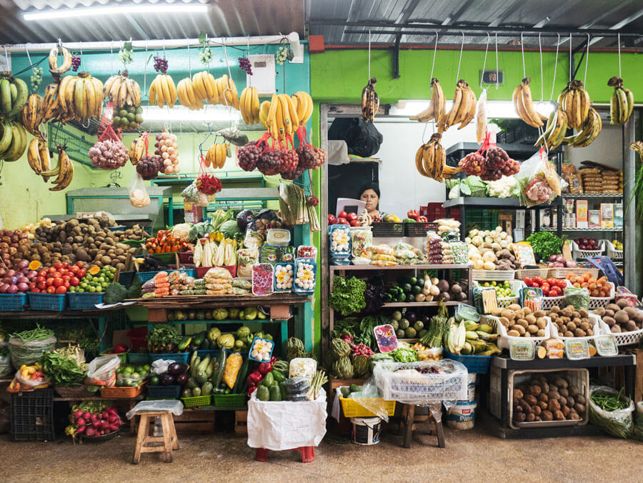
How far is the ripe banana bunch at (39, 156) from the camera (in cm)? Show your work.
Edge pixels: (37, 136), (46, 181)
Physical size ≈ 40.2 cm
Apparent size = √((46 - 37)² + (181 - 136)²) = 46 px
Focal length ≈ 430 px
Depth = focal length × physical size / apparent size = 430 × 40.2 / 46 = 375.8 cm
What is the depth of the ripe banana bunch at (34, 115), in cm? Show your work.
Edge pixels: (35, 93), (32, 135)
Physical size ≈ 34.1 cm
Apparent size = √((35 - 32)² + (135 - 93)²) = 42 px
Depth = focal length × physical size / apparent size = 430 × 34.1 / 42 = 349.1 cm
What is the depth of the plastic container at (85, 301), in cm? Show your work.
Edge pixels: (68, 301), (102, 301)
Physical size ≈ 32.2 cm
Apparent size = 102 - 68 = 34 px
Depth = focal length × physical size / apparent size = 430 × 32.2 / 34 = 407.2 cm
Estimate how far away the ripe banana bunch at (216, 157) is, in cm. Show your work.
Edge pixels: (216, 143), (216, 168)
Physical size ≈ 25.0 cm
Apparent size = 168 - 143 = 25 px
Depth = focal length × physical size / apparent size = 430 × 25.0 / 25 = 430.0 cm
